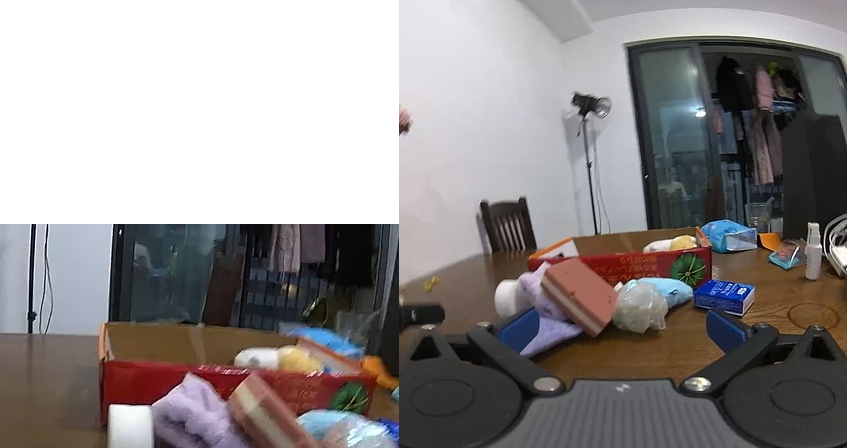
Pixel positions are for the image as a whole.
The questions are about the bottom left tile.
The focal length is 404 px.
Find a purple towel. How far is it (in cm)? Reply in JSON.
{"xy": [201, 431], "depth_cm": 28.8}
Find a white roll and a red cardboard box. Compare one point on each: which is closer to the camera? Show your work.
White roll: at (131, 443), depth: about 28.2 cm
Red cardboard box: at (142, 385), depth: about 39.5 cm
Compare the depths: 28.2 < 39.5
Closer to the camera: white roll
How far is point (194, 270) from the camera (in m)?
2.16
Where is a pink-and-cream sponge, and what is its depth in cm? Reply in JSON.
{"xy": [284, 442], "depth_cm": 27.3}
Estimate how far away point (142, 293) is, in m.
2.17
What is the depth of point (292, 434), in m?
0.27
